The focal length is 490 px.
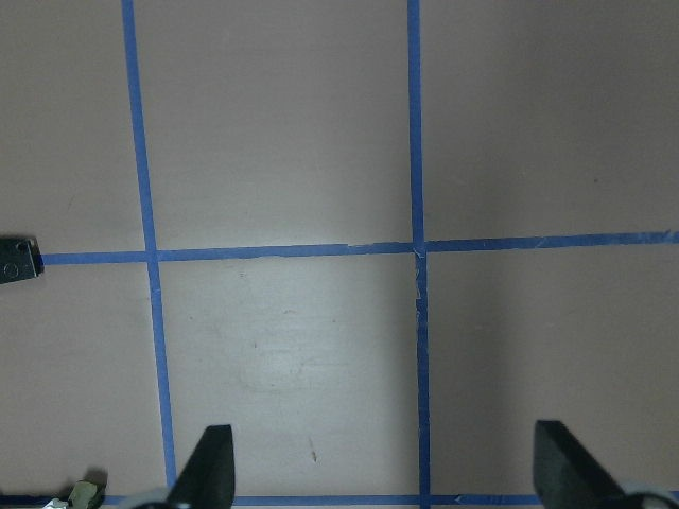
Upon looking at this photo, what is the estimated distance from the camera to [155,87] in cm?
42.3

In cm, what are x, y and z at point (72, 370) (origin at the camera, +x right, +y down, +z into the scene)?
(-25.4, 10.8, 46.3)

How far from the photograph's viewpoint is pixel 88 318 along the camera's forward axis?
45.5 cm

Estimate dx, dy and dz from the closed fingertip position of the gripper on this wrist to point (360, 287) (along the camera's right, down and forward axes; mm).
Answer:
(3, -29, 278)

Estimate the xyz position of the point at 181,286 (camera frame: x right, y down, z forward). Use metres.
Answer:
(-0.145, 0.028, 0.446)

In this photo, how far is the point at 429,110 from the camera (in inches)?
16.31

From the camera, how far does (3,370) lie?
46.6cm

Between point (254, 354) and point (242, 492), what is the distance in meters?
0.14

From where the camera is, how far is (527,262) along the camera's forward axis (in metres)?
0.43

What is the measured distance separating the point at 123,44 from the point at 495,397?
0.45 m

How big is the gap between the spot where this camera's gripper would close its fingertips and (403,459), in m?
0.33

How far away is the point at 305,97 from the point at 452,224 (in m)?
0.17

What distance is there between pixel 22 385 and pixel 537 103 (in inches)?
20.99

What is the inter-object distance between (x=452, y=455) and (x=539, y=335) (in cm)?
13.7

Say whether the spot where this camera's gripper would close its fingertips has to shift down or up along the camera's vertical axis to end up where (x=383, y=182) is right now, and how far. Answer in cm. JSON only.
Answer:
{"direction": "up", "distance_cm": 12.1}

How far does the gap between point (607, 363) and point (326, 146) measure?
0.31 metres

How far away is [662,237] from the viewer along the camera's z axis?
0.42m

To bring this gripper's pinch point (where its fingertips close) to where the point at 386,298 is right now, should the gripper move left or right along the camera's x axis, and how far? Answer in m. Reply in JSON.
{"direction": "right", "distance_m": 0.027}

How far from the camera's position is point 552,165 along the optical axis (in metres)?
0.42

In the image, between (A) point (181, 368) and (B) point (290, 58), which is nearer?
(B) point (290, 58)

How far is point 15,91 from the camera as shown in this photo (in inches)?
16.89

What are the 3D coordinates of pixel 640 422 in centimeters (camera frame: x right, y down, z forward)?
(26.9, 15.0, 44.3)

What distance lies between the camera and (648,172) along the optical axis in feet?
1.35
